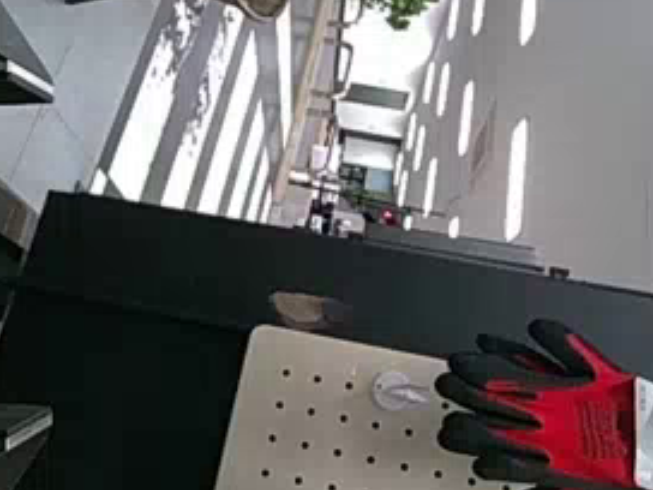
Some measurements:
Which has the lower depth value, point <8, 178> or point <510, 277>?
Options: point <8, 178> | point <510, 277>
point <510, 277>
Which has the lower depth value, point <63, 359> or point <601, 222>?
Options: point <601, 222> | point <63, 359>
point <63, 359>
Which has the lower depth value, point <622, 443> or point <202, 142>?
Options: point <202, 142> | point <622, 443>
point <622, 443>
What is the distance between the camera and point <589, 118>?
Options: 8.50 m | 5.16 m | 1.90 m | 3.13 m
3.13 m
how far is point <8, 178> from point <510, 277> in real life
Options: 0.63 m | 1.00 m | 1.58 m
1.58 m
